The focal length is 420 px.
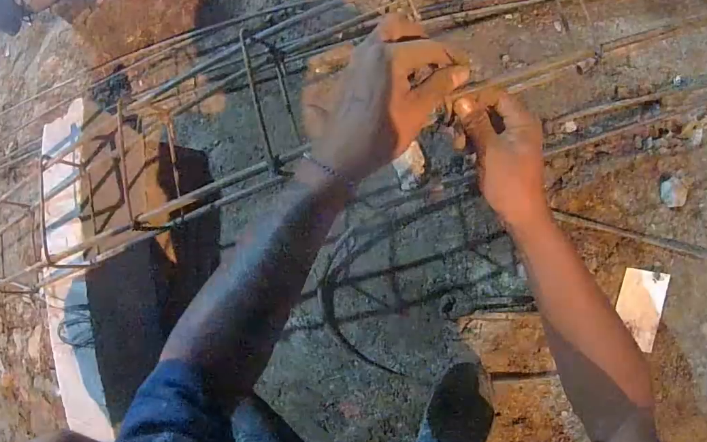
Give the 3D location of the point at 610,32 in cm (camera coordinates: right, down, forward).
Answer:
(44.0, -31.4, 56.3)

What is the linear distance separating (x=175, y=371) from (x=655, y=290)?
59.9 centimetres

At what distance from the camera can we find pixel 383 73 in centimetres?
26.7

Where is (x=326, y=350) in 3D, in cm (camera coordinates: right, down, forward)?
(-3.9, 18.8, 58.7)

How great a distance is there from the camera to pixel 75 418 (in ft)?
1.54

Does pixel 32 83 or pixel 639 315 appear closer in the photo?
pixel 639 315

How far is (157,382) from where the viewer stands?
258 millimetres

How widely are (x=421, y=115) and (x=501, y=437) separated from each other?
19.60 inches

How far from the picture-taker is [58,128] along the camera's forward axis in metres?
0.54

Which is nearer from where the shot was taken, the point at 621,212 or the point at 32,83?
the point at 621,212

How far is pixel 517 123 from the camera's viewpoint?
0.32 metres

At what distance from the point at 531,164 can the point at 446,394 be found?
1.113 ft

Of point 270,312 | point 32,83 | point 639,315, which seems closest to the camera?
point 270,312

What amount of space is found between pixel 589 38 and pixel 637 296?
425 mm

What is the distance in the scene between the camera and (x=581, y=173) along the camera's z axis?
0.53m

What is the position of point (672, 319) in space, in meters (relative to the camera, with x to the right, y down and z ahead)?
(0.474, 0.159, 0.482)

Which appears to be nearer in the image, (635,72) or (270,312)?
(270,312)

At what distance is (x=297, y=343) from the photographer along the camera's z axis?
23.45 inches

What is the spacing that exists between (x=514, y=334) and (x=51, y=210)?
71.3 cm

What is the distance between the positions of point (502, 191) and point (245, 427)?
50.7cm

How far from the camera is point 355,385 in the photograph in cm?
57.7

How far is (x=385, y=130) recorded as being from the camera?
27.4 centimetres

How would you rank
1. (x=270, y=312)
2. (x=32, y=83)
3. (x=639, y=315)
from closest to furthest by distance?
(x=270, y=312)
(x=639, y=315)
(x=32, y=83)
